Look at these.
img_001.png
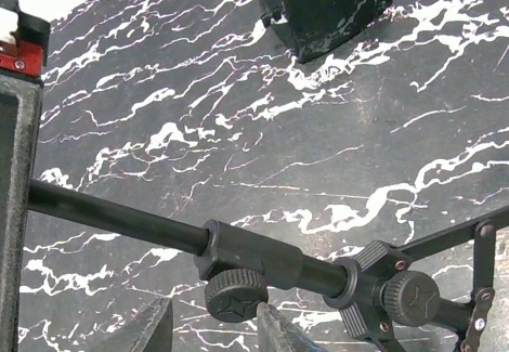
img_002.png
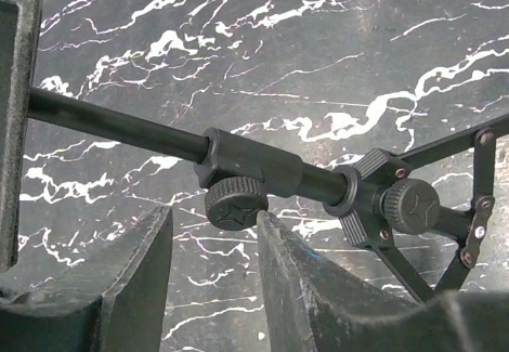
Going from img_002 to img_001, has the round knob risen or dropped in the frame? Dropped
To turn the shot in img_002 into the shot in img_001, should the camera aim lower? No
